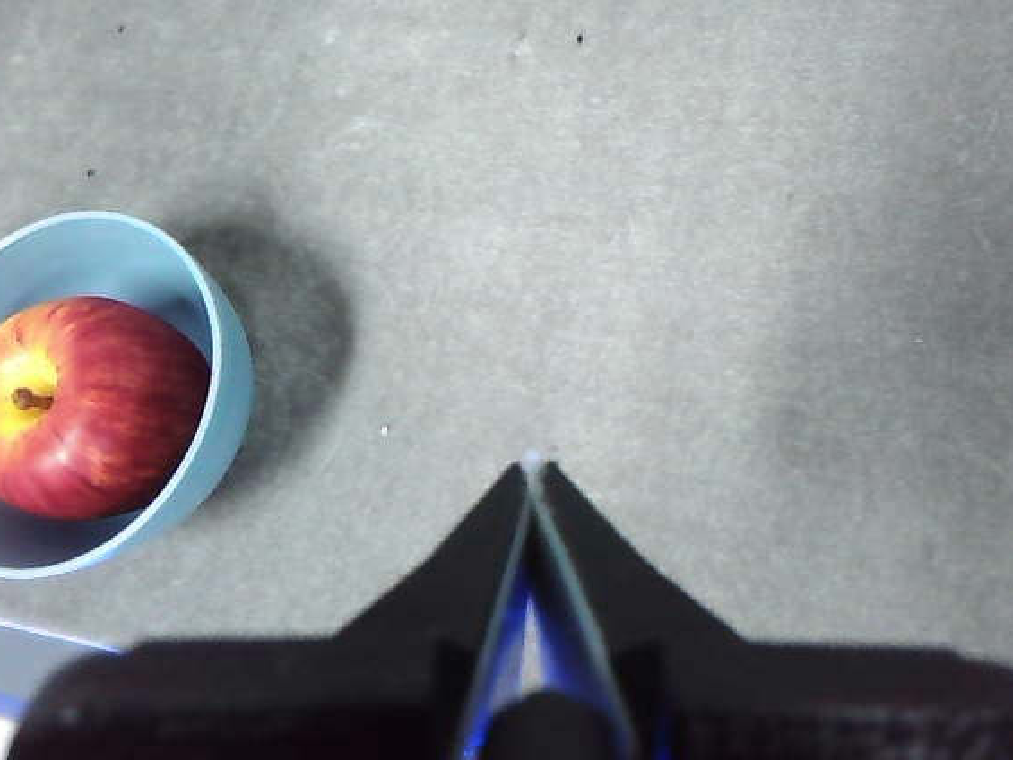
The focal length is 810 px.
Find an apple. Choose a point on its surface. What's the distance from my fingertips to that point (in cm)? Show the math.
Where the fingertips would meet: at (535, 483), depth ≈ 13.4 cm
Apple: at (85, 388), depth ≈ 24.4 cm
Forward = object depth - fingertip depth = 24.4 - 13.4 = 11.0 cm
Right of the fingertips ≈ -13.5 cm
Down from the fingertips ≈ -0.8 cm
Total distance = √(forward² + right² + down²) = √(11.0² + (-13.5)² + (-0.8)²) = 17.4 cm
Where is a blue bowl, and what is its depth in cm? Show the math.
Position in the image: (101, 253)
Edges: (100, 212), (100, 560)
Size in the image = 560 - 212 = 348 px
Physical size ≈ 11.8 cm
Distance = focal length · physical size / size in the image = 810 · 11.8 / 348 = 27.5 cm
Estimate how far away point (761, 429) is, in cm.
26.4
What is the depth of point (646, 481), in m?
0.267
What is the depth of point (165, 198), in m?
0.339
